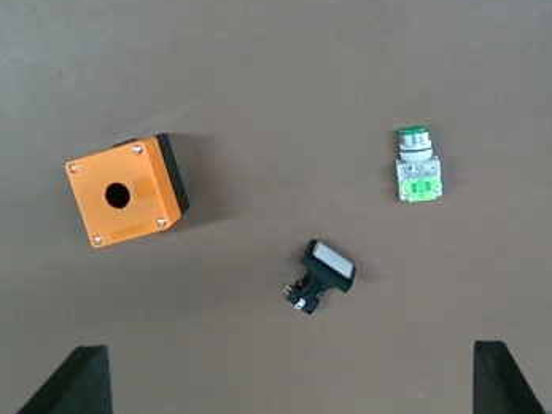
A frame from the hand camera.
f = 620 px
The axial distance from the jaws to the green-tipped switch is 0.373 m.
Aligning the TCP with the orange box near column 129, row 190 requires a shift to the left.
Depth-wise, along the approach, the orange box lies in front of the fingers by 0.343 m.
The TCP must translate sideways to align with the green-tipped switch, by 0.083 m to the right.
